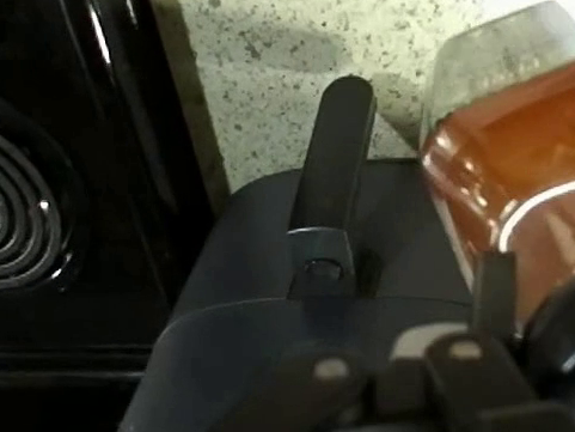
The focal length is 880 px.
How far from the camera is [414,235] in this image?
0.524 metres

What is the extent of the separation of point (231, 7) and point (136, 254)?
0.186 m

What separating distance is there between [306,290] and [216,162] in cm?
18.7

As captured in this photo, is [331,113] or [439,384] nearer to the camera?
[439,384]

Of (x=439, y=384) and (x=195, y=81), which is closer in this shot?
(x=439, y=384)

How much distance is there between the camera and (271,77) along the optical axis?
0.596m

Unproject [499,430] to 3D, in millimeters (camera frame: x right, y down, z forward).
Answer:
(24, 25, 98)

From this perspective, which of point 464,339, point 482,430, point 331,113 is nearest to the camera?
point 482,430

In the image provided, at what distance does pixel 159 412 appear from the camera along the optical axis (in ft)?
1.540

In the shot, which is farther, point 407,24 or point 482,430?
point 407,24

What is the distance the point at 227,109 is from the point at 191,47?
0.158 ft

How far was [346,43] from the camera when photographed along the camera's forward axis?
22.40 inches

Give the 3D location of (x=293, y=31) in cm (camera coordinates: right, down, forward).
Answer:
(0.5, -11.8, 57.3)

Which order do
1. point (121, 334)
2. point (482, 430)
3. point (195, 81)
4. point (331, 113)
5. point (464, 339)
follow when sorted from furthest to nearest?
point (121, 334) > point (195, 81) > point (331, 113) > point (464, 339) > point (482, 430)

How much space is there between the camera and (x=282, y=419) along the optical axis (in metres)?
0.112

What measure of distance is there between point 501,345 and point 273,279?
15.37 inches

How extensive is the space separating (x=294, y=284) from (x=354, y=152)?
0.082 meters

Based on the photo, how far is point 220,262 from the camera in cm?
55.5

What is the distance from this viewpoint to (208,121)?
628mm

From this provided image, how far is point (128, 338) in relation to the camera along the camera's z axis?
2.267 ft

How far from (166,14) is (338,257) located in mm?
218

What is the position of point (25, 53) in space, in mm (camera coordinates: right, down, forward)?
(-153, -98, 569)

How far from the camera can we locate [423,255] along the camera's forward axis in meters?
0.504
